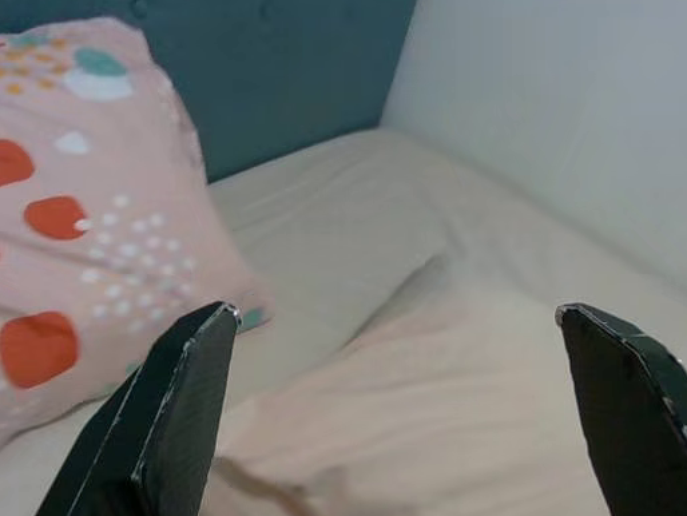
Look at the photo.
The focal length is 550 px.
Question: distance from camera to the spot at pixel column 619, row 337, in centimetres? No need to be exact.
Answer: roughly 9 cm

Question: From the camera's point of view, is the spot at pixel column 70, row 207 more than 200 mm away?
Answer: yes

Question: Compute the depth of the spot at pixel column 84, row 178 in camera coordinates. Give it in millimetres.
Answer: roughly 497 mm

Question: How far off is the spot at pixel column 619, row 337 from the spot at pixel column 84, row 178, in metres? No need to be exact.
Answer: roughly 0.50 m

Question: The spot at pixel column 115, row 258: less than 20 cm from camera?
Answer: no

